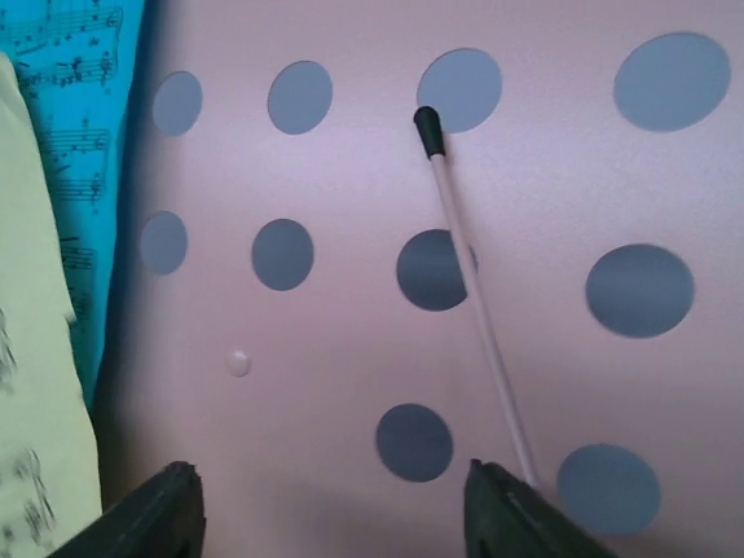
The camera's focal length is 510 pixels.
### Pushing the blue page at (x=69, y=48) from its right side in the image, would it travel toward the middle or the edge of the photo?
the edge

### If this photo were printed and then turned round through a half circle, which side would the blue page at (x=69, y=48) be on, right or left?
right

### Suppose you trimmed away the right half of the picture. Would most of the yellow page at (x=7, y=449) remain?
yes

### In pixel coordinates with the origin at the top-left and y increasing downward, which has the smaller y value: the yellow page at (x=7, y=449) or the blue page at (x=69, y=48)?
the blue page

